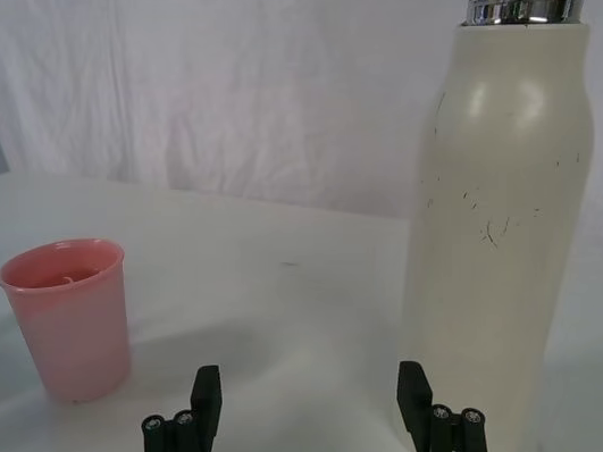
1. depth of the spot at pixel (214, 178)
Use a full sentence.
In camera coordinates, the spot at pixel (214, 178) has a depth of 71.8 cm.
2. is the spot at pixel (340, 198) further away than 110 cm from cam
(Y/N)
N.
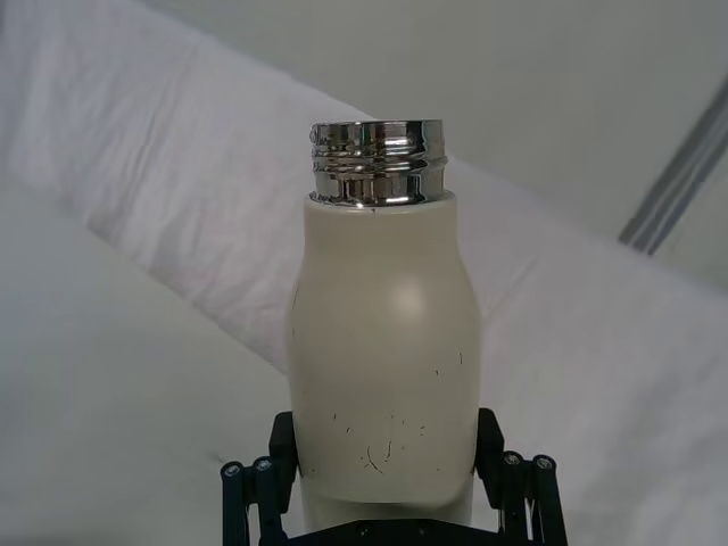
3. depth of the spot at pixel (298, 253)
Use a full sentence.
In camera coordinates, the spot at pixel (298, 253) has a depth of 57.6 cm.
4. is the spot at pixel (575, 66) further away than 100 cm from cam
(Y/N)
N.
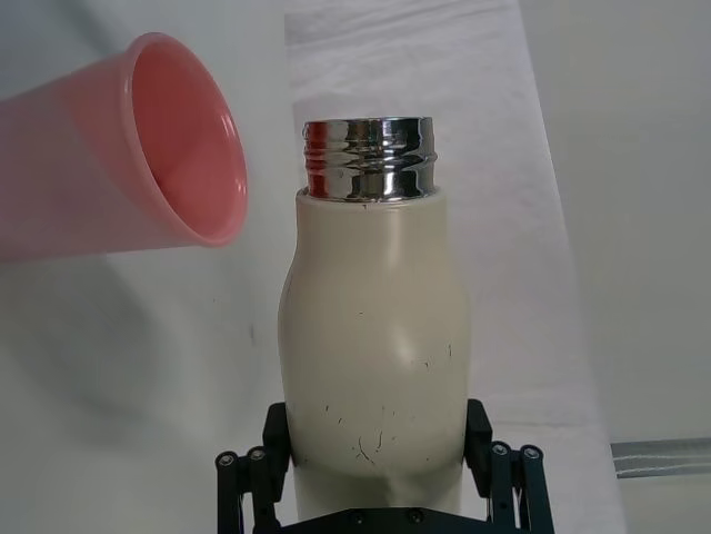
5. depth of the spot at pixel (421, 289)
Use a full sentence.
In camera coordinates, the spot at pixel (421, 289) has a depth of 12.7 cm.
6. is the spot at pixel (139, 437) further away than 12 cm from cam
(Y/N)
Y.
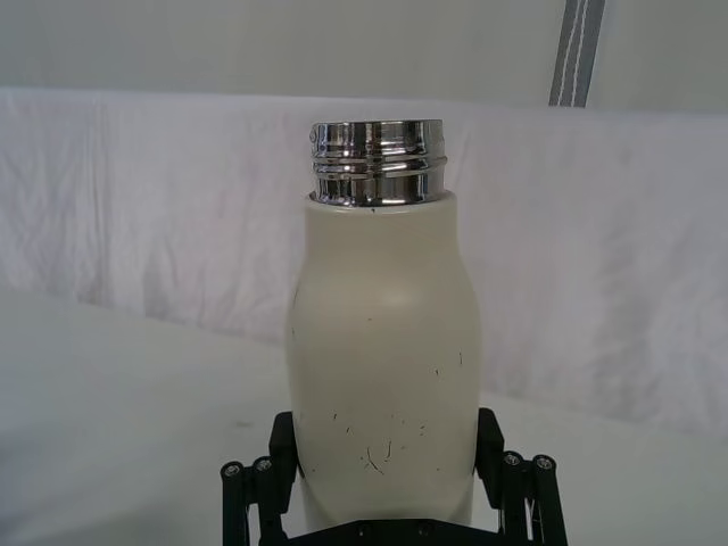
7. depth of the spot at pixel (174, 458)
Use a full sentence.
In camera coordinates, the spot at pixel (174, 458) has a depth of 34.6 cm.
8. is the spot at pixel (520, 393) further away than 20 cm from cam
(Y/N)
Y.
